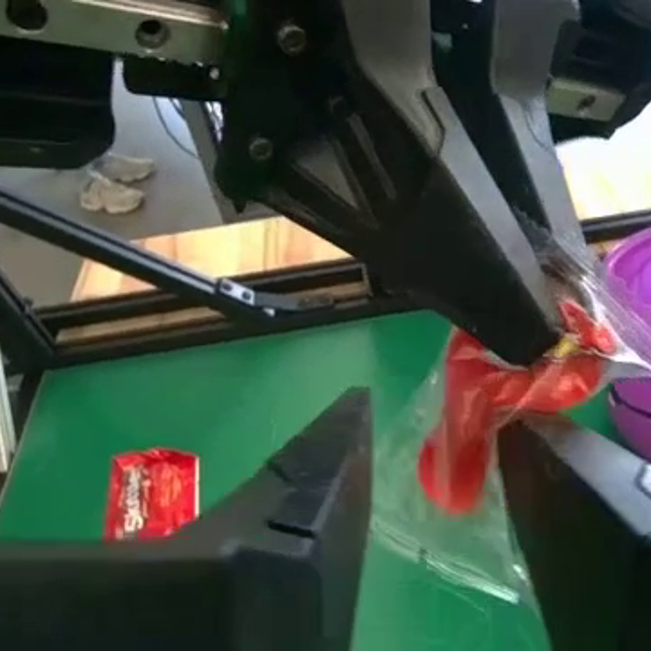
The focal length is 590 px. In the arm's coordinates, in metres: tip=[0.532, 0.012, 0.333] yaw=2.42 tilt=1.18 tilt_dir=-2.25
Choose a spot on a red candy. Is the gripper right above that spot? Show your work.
Red candy: at (498, 407)
Where the gripper would land: (450, 422)
Gap right in the picture ≈ 0.008 m
Gap up in the picture ≈ -0.001 m
Picture right, in the arm's axes = (cos(yaw), sin(yaw)) = (cos(2.42), sin(2.42)) = (-0.751, 0.661)
Picture up, in the arm's axes = (-sin(yaw), cos(yaw)) = (-0.661, -0.751)
Move = gap right × picture right + gap up × picture up = 0.008 × (-0.751, 0.661) + (-0.001) × (-0.661, -0.751) = (-0.005, 0.006) m
Target = tip + move = (0.532, 0.012) + (-0.005, 0.006) = (0.527, 0.018) m
Distance to move = √((-0.005)² + 0.006²) = 0.008 m
Lined up (within 0.02 m)? 0.008 < 0.02, so yes
